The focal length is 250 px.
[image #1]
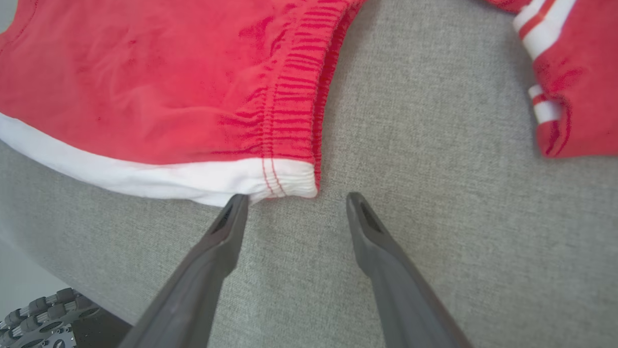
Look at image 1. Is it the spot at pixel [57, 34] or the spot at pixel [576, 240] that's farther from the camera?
The spot at pixel [57, 34]
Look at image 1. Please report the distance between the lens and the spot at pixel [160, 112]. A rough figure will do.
12 cm
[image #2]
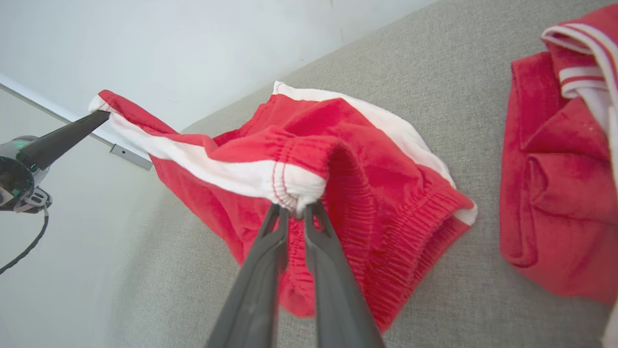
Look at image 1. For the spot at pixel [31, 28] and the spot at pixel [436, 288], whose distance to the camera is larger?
The spot at pixel [31, 28]
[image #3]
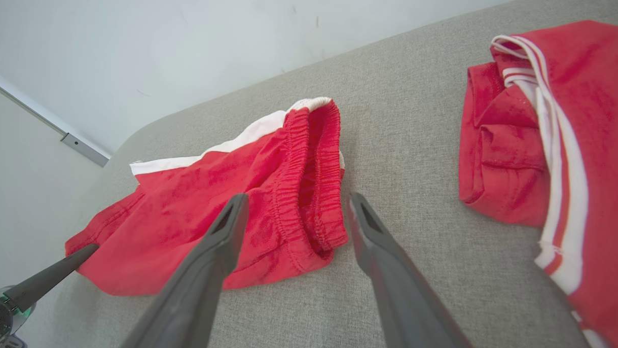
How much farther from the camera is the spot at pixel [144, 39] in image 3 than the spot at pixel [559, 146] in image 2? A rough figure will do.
46 cm
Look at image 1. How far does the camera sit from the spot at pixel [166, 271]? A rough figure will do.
14 cm
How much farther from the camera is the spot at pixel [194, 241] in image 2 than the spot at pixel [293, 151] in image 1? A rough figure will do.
20 cm
